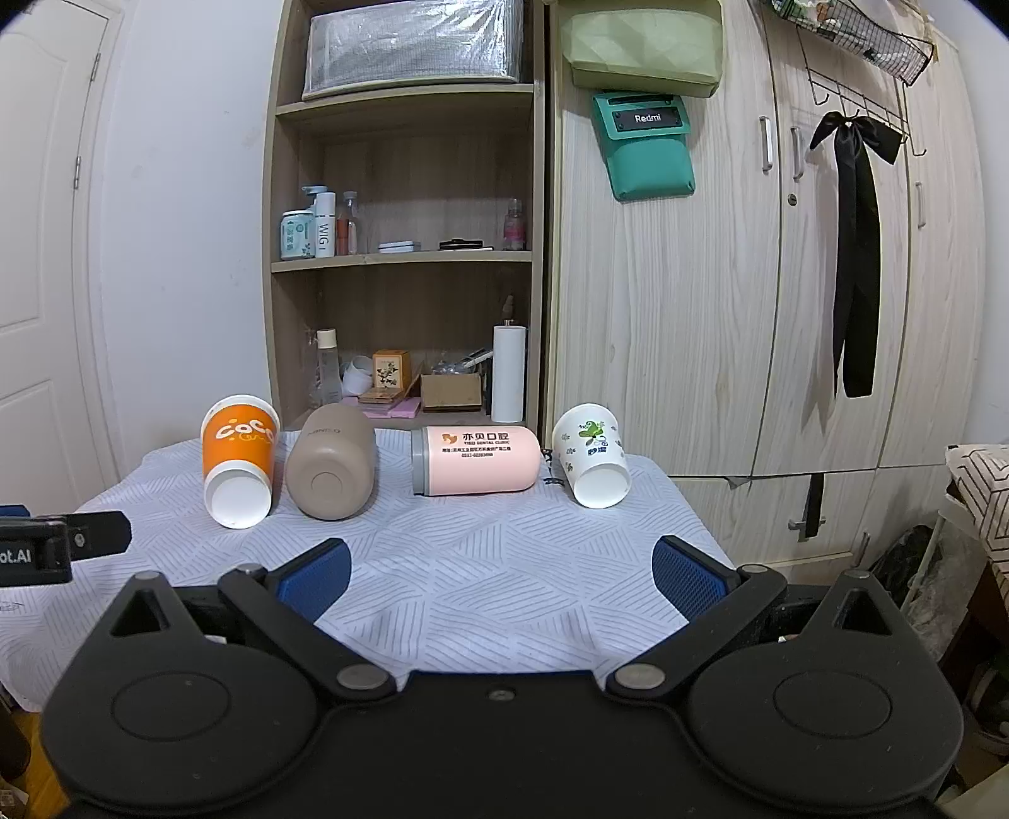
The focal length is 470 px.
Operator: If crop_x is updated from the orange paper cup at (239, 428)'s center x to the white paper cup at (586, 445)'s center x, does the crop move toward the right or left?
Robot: right
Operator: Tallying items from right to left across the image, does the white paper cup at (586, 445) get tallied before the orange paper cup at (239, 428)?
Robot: yes
